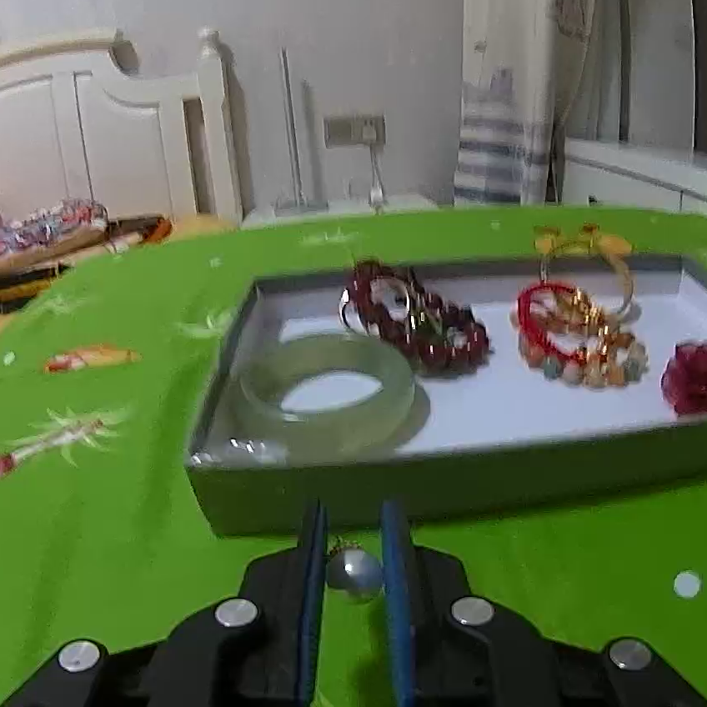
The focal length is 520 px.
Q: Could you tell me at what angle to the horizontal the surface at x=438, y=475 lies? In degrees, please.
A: Roughly 89 deg
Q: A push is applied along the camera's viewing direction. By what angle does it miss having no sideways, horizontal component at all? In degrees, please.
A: Roughly 62 deg
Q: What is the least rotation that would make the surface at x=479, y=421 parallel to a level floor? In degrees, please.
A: Roughly 0 deg
